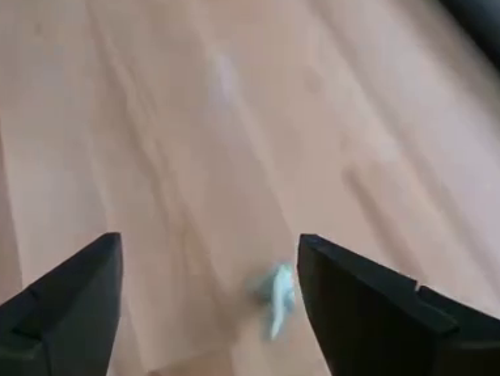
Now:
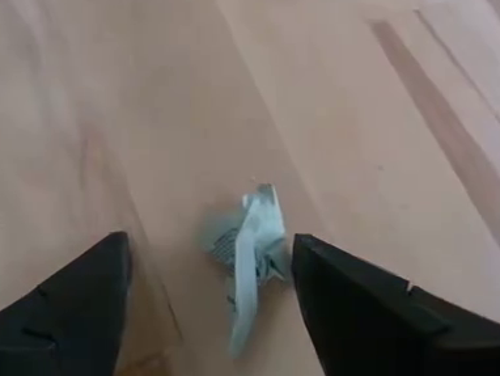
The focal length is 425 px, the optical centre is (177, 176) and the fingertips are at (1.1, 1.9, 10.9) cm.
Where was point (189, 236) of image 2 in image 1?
[239, 286]
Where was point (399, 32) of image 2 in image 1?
[364, 183]
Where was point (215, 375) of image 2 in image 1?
[258, 361]
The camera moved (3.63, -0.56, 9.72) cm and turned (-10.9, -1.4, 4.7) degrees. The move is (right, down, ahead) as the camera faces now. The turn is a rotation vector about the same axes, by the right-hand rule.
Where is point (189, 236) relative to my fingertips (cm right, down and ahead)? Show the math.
Match in image 1: (239, 286)
Lens distortion: small
Without the rotation = (239, 286) rotated by (10.9, 1.4, -4.7) degrees = (253, 197)
Disparity in x = 253 - 189 = 64 px
Pixels from centre = 253 - 177 = 76 px
Depth = (focal length · move right - pixels from centre · move ahead) / disparity = (425 · 3.63 - 76 · 9.72) / 64 = (1542.75 - 738.72) / 64 = 804.03 / 64 = 12.6 cm
Right of the camera = (x - centre x) · depth / focal length = (189 - 177) · 12.6 / 425 = 0.4 cm
Down from the camera = (y - centre y) · depth / focal length = (236 - 176) · 12.6 / 425 = 1.8 cm
Offset = (right, down, depth) - fingertips = (0.4, 1.8, 12.6) - (1.1, 1.9, 10.9) = (-0.7, -0.1, 1.7) cm
Is that point where the fingertips would close? no
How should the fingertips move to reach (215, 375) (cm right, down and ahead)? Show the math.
Match in image 1: (258, 361)
Lens distortion: small
Without the rotation = (258, 361) rotated by (10.9, 1.4, -4.7) degrees = (275, 265)
Disparity in y = 265 - 375 = -110 px
Pixels from centre = 265 - 176 = 89 px
Depth = (focal length · move down - pixels from centre · move ahead) / disparity = (425 · (-0.56) - 89 · 9.72) / (-110) = (-238 - 865.08) / (-110) = -1103.08 / (-110) = 10.0 cm
Right of the camera = (x - centre x) · depth / focal length = (215 - 177) · 10.0 / 425 = 0.9 cm
Down from the camera = (y - centre y) · depth / focal length = (375 - 176) · 10.0 / 425 = 4.7 cm
Offset = (right, down, depth) - fingertips = (0.9, 4.7, 10.0) - (1.1, 1.9, 10.9) = (-0.2, 2.8, -0.9) cm
Is that point where the fingertips would close? no
